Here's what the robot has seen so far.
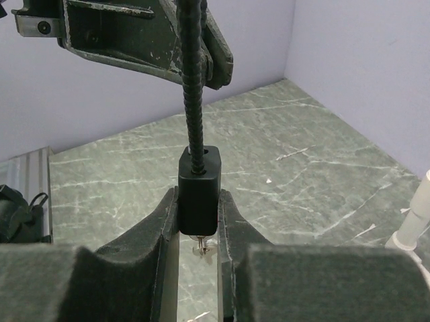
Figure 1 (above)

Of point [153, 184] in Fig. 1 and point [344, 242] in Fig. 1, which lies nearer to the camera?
Point [344, 242] in Fig. 1
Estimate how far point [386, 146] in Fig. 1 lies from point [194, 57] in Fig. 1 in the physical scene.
Around 680 millimetres
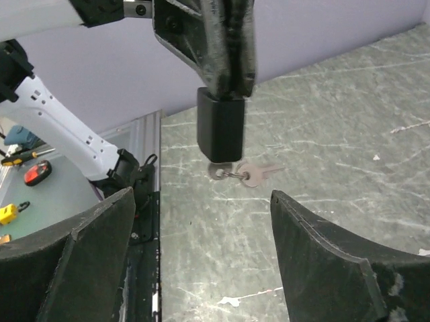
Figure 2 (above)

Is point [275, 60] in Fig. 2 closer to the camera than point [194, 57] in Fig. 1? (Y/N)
N
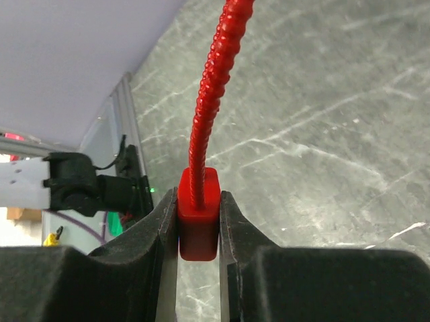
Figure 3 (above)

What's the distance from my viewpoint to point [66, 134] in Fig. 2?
Around 460 millimetres
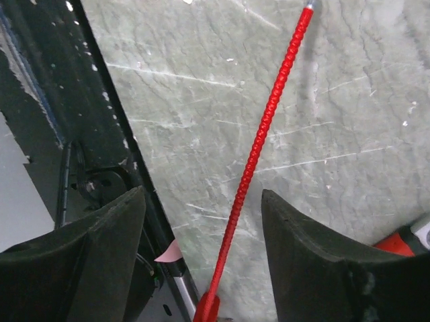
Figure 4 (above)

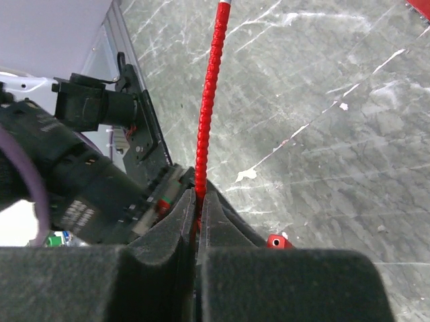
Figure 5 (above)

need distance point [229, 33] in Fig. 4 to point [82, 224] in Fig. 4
Around 129 millimetres
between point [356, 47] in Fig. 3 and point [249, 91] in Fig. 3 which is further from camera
Point [249, 91] in Fig. 3
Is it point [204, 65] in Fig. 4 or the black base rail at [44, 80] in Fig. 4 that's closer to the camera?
Point [204, 65] in Fig. 4
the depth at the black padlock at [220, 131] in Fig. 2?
Around 137 millimetres
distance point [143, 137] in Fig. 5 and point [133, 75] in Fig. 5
Around 134 millimetres
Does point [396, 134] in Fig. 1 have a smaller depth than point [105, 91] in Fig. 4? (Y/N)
N
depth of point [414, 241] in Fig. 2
Around 432 millimetres
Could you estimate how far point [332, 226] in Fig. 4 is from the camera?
Around 200 millimetres
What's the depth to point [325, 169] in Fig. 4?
Around 184 millimetres
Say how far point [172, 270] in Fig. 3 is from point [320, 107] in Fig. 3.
Around 257 millimetres
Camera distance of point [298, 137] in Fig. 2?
Around 617 millimetres
